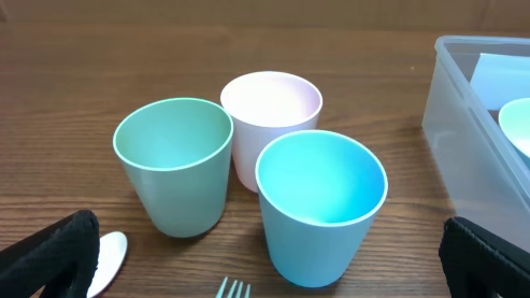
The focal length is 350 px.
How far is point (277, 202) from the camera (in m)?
0.25
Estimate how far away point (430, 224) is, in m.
0.28
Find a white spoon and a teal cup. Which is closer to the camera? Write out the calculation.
White spoon: pixel (113, 242), depth ≈ 24.9 cm
Teal cup: pixel (172, 137), depth ≈ 27.5 cm
Compare the depths: 24.9 < 27.5
Closer: white spoon
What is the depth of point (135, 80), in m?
0.44
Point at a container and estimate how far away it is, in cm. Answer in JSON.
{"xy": [492, 70], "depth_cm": 33.4}
